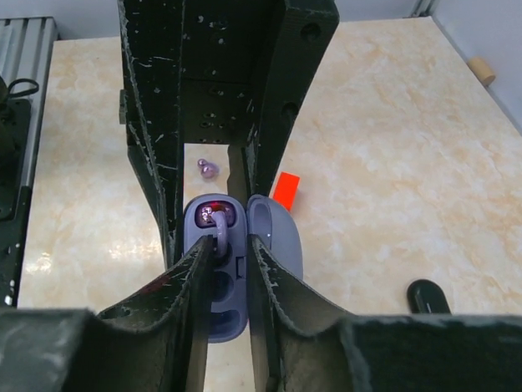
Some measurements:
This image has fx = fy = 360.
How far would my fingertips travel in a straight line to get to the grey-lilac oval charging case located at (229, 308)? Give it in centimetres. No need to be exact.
approximately 3 centimetres

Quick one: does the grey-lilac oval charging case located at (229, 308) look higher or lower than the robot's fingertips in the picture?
lower

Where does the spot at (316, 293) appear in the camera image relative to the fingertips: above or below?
below

